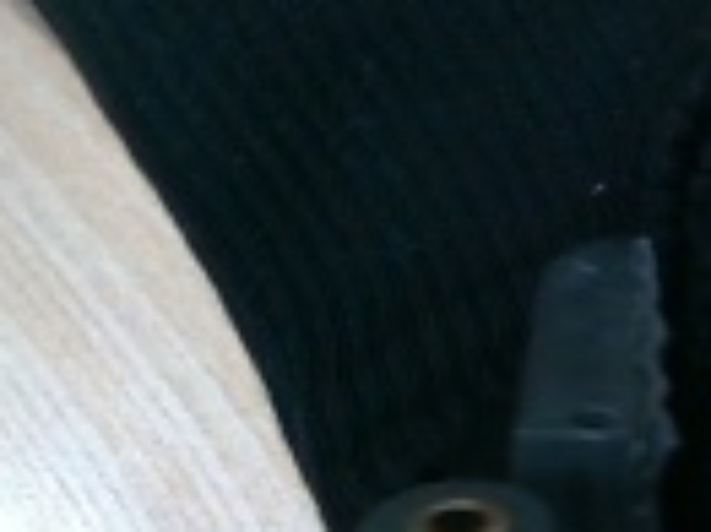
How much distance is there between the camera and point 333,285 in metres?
0.120

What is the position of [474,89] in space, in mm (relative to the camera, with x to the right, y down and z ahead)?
(12, -17, 118)

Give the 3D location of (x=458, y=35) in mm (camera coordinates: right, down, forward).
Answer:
(11, -23, 120)

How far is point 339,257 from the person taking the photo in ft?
0.396

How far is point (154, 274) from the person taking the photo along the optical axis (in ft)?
0.506

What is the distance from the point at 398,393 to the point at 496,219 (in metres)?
0.019

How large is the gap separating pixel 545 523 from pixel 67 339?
0.322 feet

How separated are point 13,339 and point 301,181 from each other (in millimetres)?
53

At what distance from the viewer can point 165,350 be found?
15.1 cm

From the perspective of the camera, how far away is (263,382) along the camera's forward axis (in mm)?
139

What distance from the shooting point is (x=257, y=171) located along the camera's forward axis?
0.129m

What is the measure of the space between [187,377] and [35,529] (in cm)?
2.5

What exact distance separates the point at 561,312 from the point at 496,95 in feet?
0.113

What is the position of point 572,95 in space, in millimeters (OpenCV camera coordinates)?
(21, -16, 111)

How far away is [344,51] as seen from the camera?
126 millimetres

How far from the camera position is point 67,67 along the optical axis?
16.7 cm

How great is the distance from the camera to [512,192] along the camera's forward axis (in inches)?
4.39
